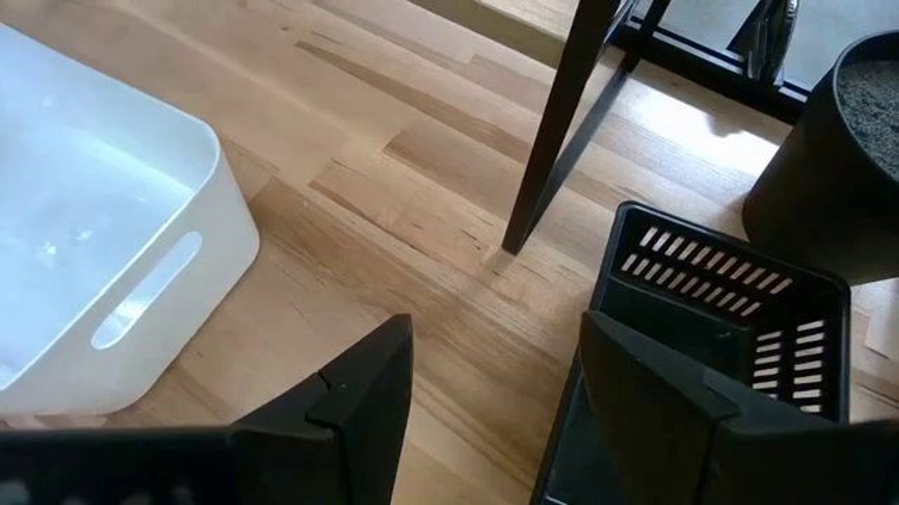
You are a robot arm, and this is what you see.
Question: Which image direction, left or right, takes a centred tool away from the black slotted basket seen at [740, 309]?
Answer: left

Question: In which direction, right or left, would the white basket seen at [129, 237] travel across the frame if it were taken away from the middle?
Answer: left

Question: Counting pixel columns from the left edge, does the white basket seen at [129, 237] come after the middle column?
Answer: no

